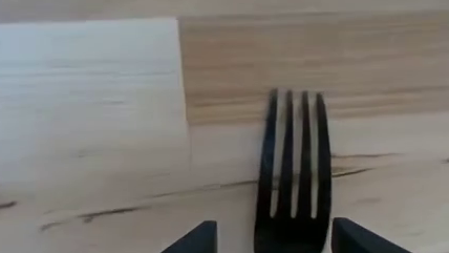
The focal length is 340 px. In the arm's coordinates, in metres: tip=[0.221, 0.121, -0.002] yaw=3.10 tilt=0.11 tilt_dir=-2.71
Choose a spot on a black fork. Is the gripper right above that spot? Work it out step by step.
Black fork: at (289, 213)
Spot straight below the gripper: (272, 223)
Offset right in the picture ≈ 0.006 m
Offset up in the picture ≈ 0.003 m
Picture right, in the arm's axes = (cos(yaw), sin(yaw)) = (cos(3.10), sin(3.10)) = (-0.999, 0.042)
Picture up, in the arm's axes = (-sin(yaw), cos(yaw)) = (-0.042, -0.999)
Move = offset right × picture right + offset up × picture up = 0.006 × (-0.999, 0.042) + 0.003 × (-0.042, -0.999) = (-0.006, -0.003) m
Target = tip + move = (0.221, 0.121) + (-0.006, -0.003) = (0.215, 0.118) m
Distance to move = √((-0.006)² + (-0.003)²) = 0.007 m
Lined up (within 0.02 m)? 0.007 < 0.02, so yes
